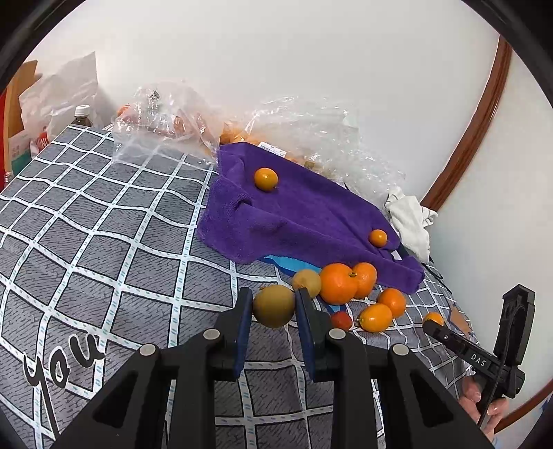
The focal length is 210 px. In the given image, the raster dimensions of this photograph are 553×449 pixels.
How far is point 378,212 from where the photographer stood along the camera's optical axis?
1.420 feet

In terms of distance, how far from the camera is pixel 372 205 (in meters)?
0.43

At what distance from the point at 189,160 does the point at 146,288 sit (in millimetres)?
203

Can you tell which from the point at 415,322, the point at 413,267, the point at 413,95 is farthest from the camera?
the point at 413,95

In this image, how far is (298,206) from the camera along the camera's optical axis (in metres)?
0.32

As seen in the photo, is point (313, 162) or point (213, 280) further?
point (313, 162)

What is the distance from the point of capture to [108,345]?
0.269ft

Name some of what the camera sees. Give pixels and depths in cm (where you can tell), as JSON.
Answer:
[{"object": "bottle", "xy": [82, 116]}, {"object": "yellow-green fruit", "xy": [274, 305], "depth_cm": 11.0}, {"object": "checked cloth", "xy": [104, 249], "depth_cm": 12.1}]

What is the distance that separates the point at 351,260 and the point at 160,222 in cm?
20.4

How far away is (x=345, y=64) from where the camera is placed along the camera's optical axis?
1.181 feet

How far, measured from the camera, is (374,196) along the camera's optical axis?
531 millimetres

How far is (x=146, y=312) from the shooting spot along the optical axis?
0.364 feet

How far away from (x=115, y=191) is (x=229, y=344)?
191 millimetres

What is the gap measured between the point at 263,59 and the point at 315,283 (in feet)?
1.55

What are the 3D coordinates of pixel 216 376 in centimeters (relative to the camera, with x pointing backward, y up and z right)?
(-6.6, -5.2, -2.1)

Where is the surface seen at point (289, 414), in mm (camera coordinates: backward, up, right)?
(-99, -109, 10)

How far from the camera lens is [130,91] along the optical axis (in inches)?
12.85

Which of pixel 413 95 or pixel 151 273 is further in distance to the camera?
pixel 413 95
